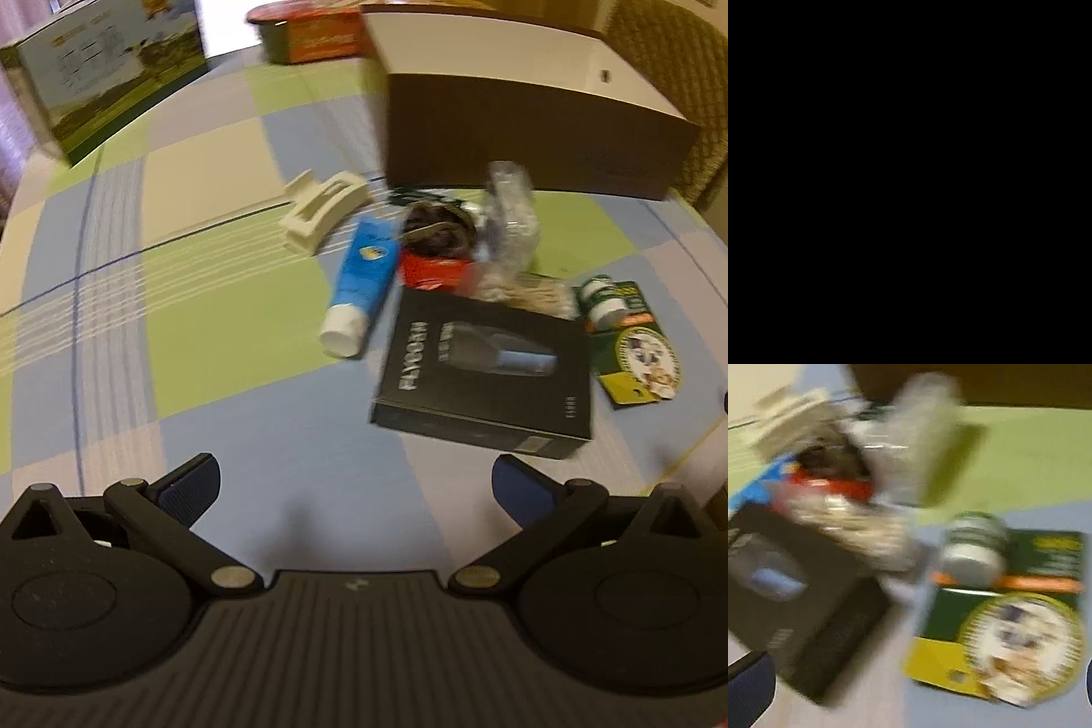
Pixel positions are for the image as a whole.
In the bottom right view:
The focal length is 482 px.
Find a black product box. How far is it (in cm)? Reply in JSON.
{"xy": [787, 592], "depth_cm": 25.7}
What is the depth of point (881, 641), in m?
0.276
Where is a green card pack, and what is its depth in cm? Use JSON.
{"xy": [1005, 614], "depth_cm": 26.6}
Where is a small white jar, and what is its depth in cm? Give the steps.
Pixel: (975, 546)
Edges: (967, 586), (984, 513)
Size in the image = sqrt((984 - 967)**2 + (586 - 513)**2) = 75 px
Physical size ~ 4.4 cm
Distance = focal length * physical size / size in the image = 482 * 4.4 / 75 = 28.3 cm
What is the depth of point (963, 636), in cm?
26.2
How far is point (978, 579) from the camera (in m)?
0.276
